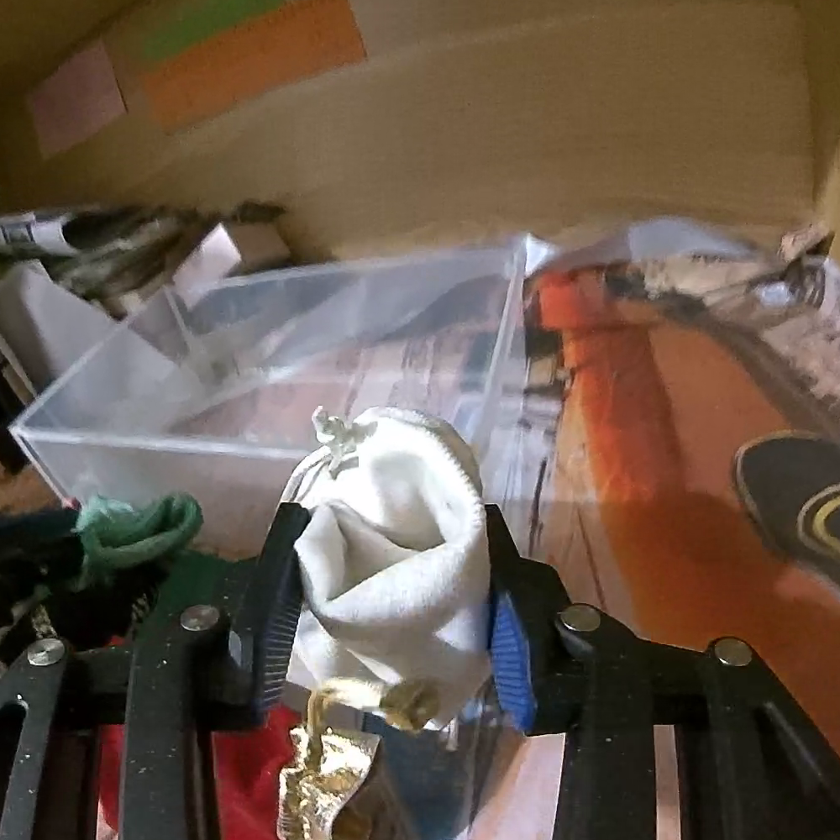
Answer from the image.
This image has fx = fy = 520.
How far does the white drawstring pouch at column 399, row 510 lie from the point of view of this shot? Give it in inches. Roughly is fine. Somewhere near 4 in.
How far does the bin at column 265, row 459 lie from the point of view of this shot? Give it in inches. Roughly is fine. Somewhere near 7 in.
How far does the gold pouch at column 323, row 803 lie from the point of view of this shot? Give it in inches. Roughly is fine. Somewhere near 4 in.
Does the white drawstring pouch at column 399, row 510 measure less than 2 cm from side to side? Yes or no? No.
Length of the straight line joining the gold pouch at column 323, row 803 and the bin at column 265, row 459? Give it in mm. It's about 111 mm.
